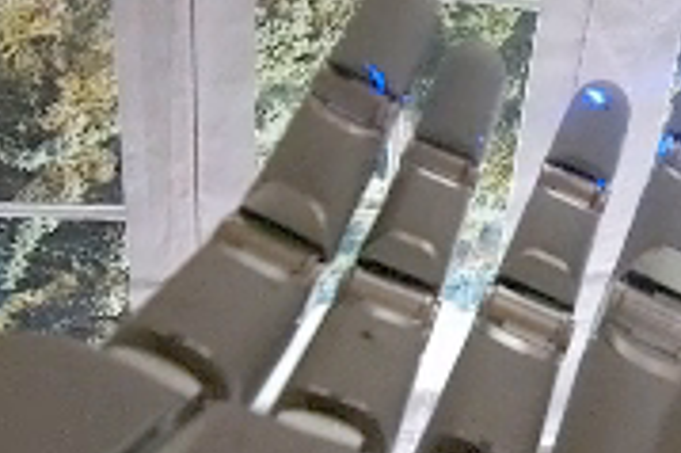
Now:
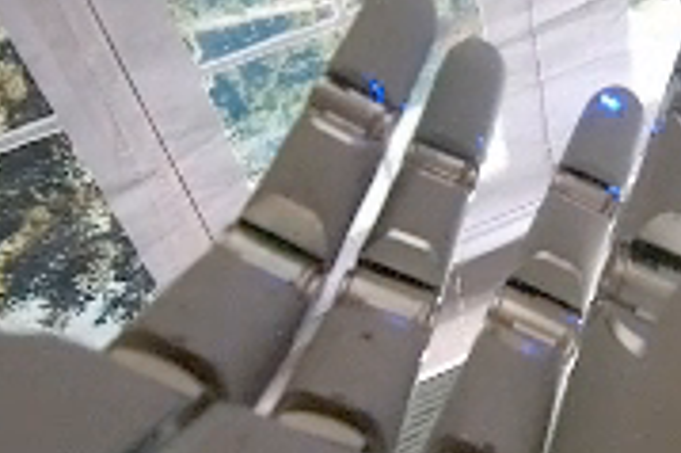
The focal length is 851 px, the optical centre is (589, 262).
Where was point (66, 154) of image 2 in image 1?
[116, 239]
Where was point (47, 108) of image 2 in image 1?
[120, 198]
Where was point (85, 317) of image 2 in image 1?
hidden
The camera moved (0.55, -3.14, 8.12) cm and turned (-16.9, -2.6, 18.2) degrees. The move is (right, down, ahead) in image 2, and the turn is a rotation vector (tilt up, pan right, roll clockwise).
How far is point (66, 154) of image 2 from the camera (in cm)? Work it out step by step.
Match in image 1: (116, 239)
Lens distortion: small, but non-square pixels can throw off triangulation
Estimated depth: about 62.9 cm
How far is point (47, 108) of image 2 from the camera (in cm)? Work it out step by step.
Match in image 1: (120, 198)
Lens distortion: small, but non-square pixels can throw off triangulation
Estimated depth: about 60.4 cm
